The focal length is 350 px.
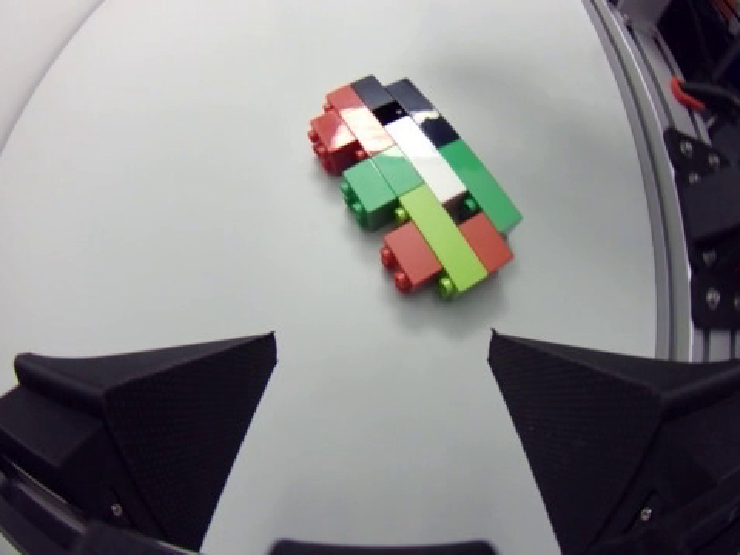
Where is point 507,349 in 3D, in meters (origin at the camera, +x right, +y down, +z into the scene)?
(0.041, 0.022, 0.097)

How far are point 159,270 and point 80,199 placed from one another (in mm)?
146

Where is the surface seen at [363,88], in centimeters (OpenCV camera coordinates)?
(-0.5, -12.7, 21.3)

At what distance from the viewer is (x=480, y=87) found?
0.247 metres

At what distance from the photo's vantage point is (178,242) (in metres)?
0.230

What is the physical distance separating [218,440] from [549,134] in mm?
283

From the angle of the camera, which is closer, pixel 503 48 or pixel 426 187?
pixel 426 187

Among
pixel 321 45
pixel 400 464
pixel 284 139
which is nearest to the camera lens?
pixel 400 464

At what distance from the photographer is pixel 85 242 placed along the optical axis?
0.778 feet

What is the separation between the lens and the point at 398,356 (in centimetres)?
20.4

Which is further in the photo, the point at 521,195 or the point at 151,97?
the point at 151,97

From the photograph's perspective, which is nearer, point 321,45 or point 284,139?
point 284,139

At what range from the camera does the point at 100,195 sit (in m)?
0.248

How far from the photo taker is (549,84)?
0.245 metres

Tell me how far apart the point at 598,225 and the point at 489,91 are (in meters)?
0.138

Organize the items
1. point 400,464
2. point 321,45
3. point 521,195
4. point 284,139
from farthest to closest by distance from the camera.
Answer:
point 321,45 → point 284,139 → point 521,195 → point 400,464

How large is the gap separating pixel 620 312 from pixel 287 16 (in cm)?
40.8

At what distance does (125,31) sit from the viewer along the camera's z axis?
0.320 meters

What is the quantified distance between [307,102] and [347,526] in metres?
0.306

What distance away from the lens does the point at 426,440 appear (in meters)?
0.191

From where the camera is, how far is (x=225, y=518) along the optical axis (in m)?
0.183

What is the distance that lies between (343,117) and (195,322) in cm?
16.8

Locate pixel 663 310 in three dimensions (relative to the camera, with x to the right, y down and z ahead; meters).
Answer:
(0.210, 0.029, 0.186)
